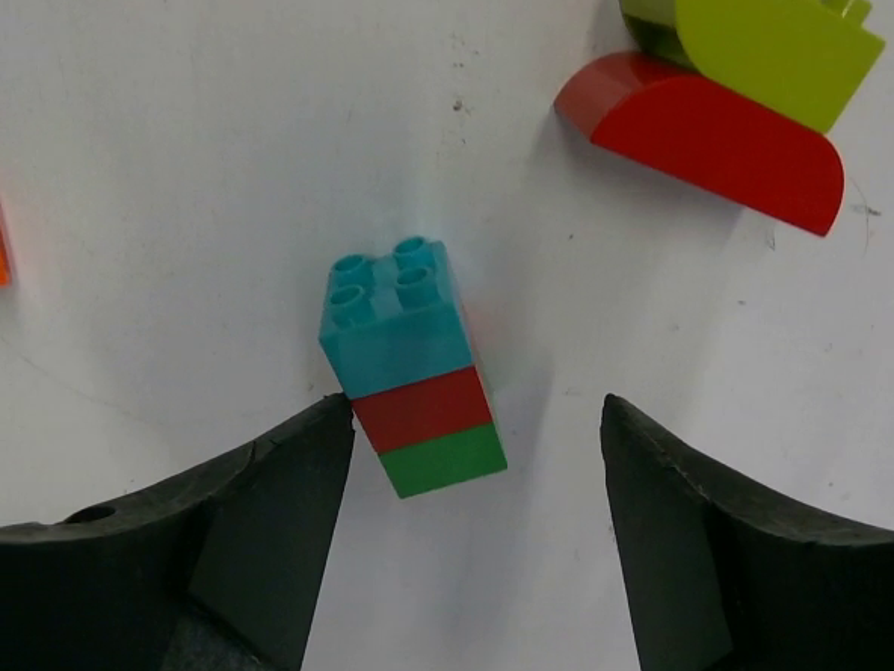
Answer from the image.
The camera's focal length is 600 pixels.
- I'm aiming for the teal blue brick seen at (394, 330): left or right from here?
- Left.
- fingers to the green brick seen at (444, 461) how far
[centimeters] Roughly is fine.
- 2 cm.
